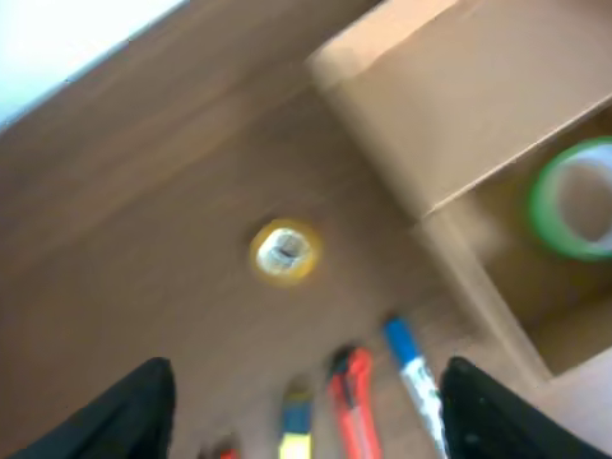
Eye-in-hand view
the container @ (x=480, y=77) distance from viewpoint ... 30 centimeters
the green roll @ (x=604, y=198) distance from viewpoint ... 35 centimeters
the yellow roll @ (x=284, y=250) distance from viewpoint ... 38 centimeters
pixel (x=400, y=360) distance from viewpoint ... 36 centimeters
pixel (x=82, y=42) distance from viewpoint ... 41 centimeters
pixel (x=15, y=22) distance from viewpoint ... 36 centimeters
